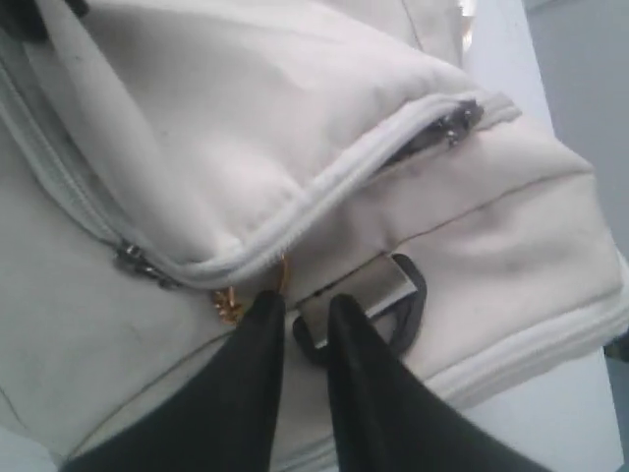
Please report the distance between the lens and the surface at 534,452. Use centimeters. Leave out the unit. 42.9
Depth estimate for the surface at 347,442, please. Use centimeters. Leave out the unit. 9.2
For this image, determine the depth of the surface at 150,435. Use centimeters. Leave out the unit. 6.4
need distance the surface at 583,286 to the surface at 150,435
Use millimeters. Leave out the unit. 140
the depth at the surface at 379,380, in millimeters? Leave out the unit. 83
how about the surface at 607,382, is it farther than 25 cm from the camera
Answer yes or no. Yes.
